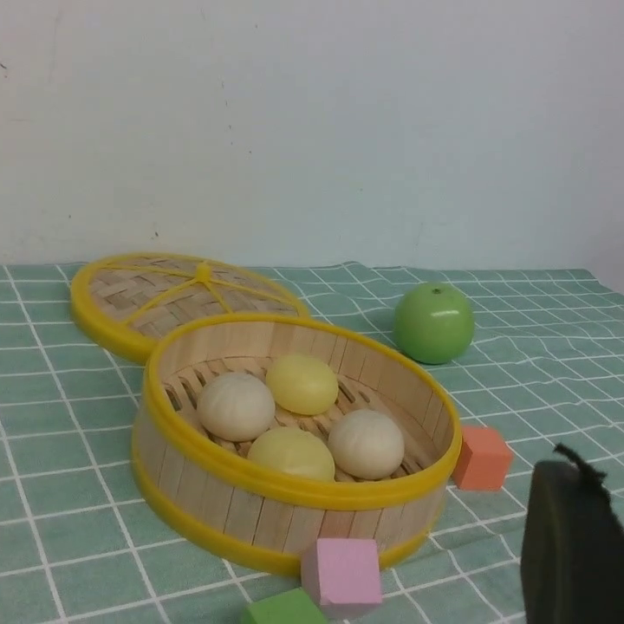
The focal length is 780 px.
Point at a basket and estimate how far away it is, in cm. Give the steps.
Location: (253, 512)
Opposite edges: (141, 403), (444, 491)
Apparent size = √((444 − 141)² + (491 − 403)²) = 316 px
Actual size ≈ 19.9 cm
Distance from the camera = focal length × actual size / apparent size = 780 × 19.9 / 316 = 49.1 cm
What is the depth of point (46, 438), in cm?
51.8
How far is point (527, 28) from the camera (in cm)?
93.1
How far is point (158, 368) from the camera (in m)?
0.512
